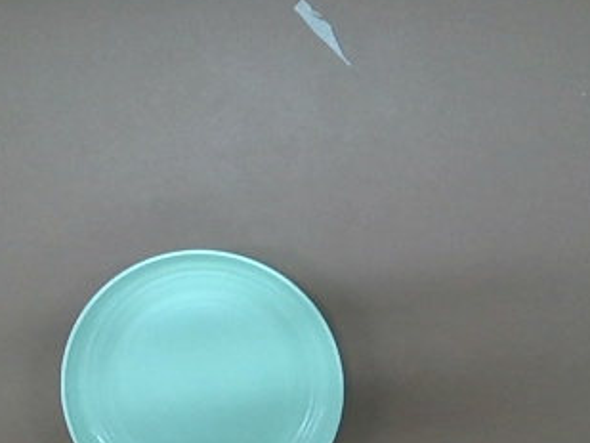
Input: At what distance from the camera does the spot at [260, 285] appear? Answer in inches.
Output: 20.2
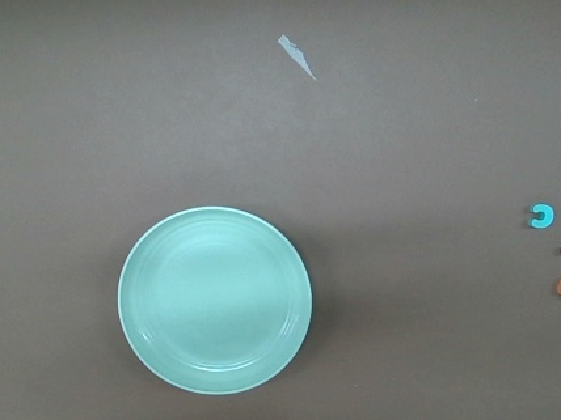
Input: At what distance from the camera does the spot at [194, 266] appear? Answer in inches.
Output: 20.6
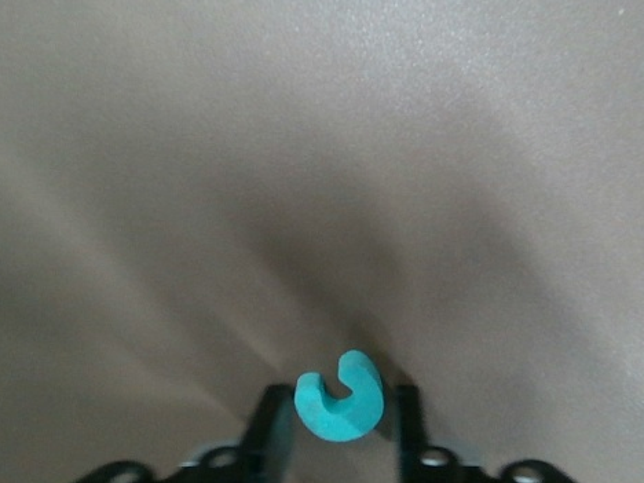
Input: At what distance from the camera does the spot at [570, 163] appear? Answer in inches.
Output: 5.3
